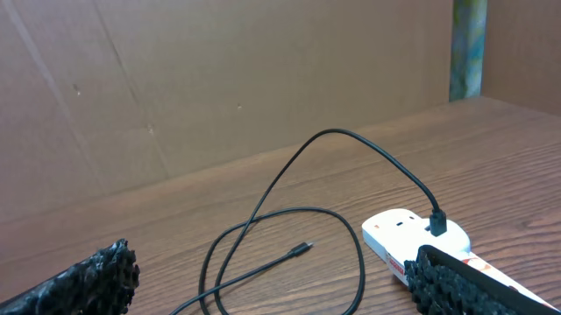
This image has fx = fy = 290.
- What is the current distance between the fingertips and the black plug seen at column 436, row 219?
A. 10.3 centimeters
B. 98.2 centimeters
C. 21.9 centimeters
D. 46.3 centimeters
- C. 21.9 centimeters
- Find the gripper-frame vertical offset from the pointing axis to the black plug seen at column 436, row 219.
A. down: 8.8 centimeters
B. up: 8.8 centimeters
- A. down: 8.8 centimeters
